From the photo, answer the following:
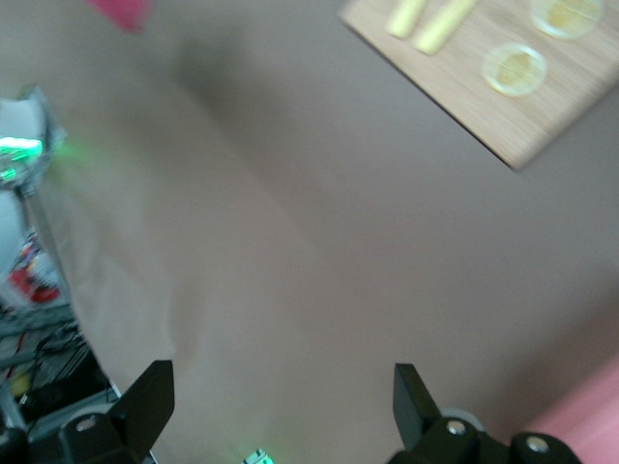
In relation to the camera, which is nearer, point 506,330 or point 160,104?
point 506,330

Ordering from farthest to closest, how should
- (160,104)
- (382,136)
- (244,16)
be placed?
(160,104) > (244,16) > (382,136)

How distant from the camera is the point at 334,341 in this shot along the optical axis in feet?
1.932

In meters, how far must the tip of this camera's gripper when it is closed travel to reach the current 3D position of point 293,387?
0.500

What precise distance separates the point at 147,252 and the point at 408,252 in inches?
20.76

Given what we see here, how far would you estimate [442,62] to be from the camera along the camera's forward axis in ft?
1.603

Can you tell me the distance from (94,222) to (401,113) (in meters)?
0.706

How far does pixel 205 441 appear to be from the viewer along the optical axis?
2.340ft

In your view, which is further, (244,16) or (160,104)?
(160,104)

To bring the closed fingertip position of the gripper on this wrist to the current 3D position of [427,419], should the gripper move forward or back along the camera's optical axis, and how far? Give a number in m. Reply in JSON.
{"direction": "back", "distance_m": 0.051}

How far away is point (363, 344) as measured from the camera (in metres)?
0.568

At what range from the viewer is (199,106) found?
2.256 feet

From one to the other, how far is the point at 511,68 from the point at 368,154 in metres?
0.206

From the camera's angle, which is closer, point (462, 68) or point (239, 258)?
point (462, 68)

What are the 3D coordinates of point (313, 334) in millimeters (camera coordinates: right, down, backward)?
(3, 164, -604)

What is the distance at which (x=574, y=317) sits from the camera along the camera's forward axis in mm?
451

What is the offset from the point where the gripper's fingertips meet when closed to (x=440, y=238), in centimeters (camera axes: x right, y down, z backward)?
(18.8, -5.3, -35.0)

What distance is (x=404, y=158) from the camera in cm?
52.9

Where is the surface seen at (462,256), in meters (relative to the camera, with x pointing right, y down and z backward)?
(0.203, 0.031, -0.503)

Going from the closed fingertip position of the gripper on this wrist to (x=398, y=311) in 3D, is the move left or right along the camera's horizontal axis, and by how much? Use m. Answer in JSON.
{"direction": "right", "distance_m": 0.137}

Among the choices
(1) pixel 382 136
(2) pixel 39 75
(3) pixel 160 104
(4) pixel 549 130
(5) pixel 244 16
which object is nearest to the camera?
(4) pixel 549 130

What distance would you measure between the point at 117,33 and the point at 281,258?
60.3 centimetres

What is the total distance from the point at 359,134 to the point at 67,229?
2.439 ft

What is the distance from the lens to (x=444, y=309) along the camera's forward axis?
516 mm

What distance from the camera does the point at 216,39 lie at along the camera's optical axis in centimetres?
66.5

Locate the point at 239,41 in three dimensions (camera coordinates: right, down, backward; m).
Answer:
(-0.125, -0.333, -0.644)

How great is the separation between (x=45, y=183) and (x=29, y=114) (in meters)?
0.172
